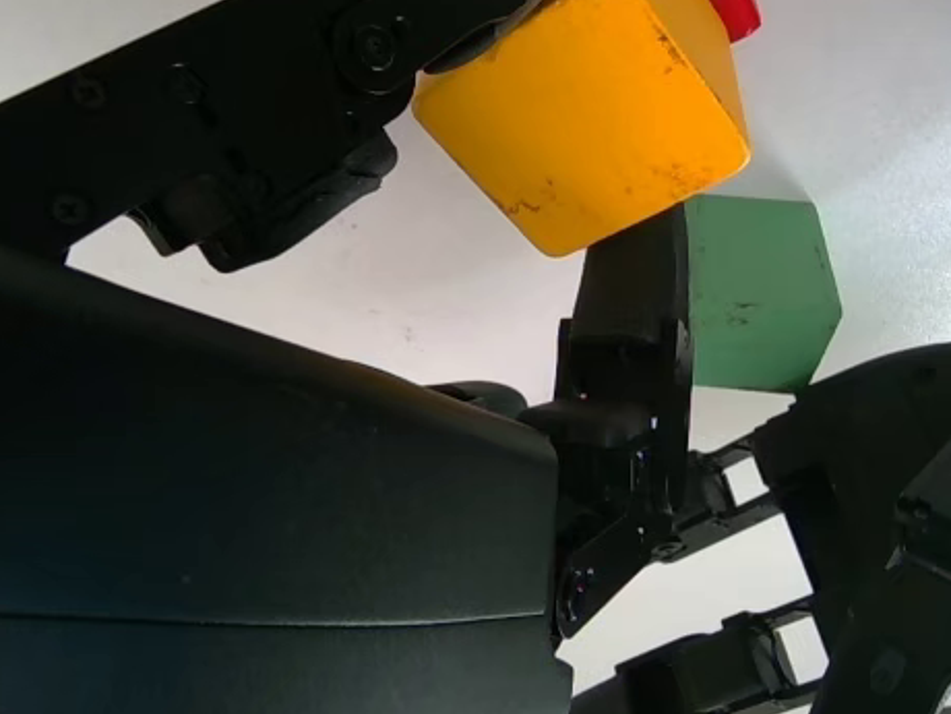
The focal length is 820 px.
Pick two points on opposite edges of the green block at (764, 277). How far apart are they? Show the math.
Physical span ≈ 6.8 cm
Edge pixels: (761, 199), (769, 389)
Span in pixels = √((769 - 761)² + (389 - 199)²) = 190 px
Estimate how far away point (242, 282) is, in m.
0.34
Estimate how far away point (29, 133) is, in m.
0.07
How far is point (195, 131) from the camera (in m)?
0.08
